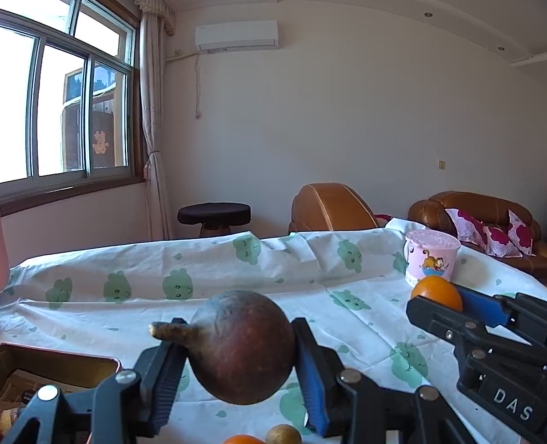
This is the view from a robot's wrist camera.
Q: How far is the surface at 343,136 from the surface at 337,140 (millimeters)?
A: 76 mm
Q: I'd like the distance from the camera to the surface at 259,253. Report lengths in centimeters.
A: 42.2 cm
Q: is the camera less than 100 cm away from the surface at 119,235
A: no
